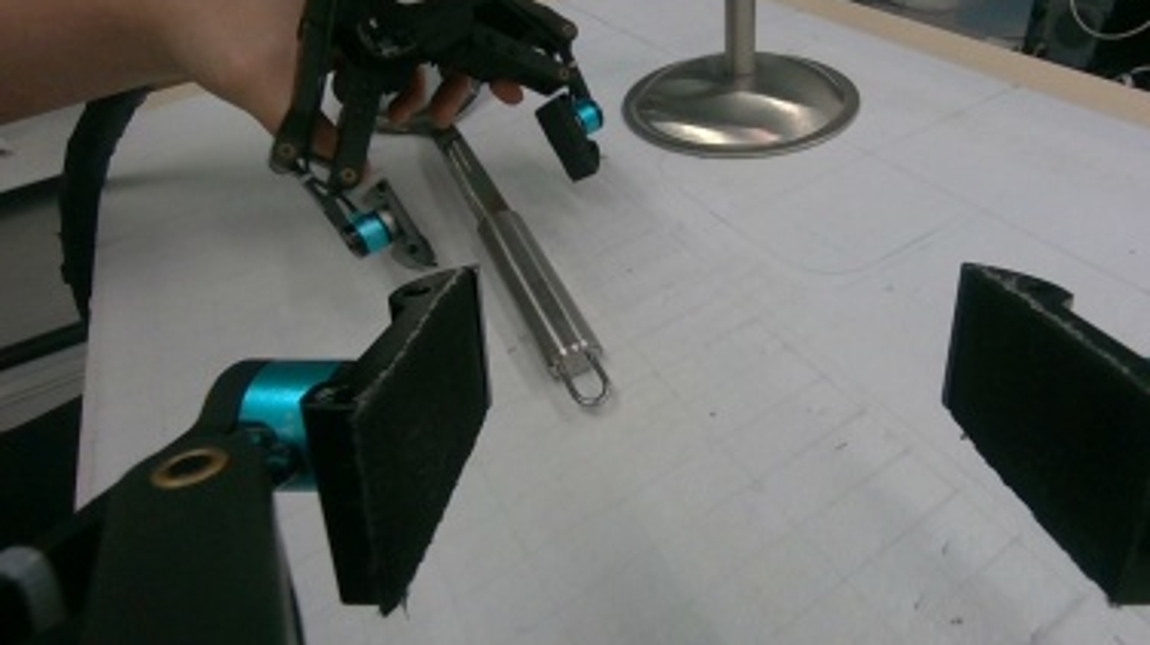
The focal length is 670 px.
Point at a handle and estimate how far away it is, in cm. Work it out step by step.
Pixel: (527, 282)
Opposite edges: (502, 279), (545, 257)
Span in pixels = √((545 − 502)² + (279 − 257)²) = 48 px
True span ≈ 2.1 cm
Depth = focal length × true span ÷ span in pixels = 670 × 2.1 ÷ 48 = 29.3 cm
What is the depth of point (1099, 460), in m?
0.073
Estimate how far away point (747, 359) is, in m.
0.252
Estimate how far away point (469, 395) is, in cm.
9.1
